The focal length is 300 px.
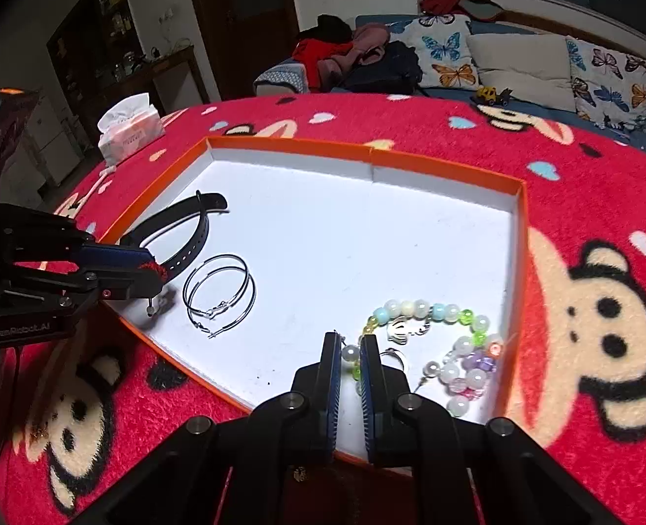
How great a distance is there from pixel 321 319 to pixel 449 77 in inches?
60.11

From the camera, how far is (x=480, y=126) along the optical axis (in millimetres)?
277

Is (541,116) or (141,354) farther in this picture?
(541,116)

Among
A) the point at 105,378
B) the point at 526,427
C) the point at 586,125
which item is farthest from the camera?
the point at 586,125

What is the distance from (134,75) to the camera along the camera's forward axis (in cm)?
162.3

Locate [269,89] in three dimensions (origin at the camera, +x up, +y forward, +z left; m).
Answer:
(0.756, 1.159, 0.247)

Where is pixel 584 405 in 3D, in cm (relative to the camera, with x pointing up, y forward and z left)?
(-7.6, 9.9, -13.4)

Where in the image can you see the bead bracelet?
[440, 340]

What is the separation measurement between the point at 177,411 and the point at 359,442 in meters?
0.103

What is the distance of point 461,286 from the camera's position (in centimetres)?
16.3

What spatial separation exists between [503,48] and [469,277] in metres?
1.650

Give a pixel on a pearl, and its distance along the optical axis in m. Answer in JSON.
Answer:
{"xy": [349, 354], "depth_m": 0.147}

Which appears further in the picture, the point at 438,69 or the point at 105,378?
the point at 438,69

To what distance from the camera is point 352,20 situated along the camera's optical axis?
4.638 ft

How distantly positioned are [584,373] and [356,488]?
0.133 m

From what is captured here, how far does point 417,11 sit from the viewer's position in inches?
51.12

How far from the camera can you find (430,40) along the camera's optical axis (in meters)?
1.187

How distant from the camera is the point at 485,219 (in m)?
0.192

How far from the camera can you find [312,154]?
0.246 metres
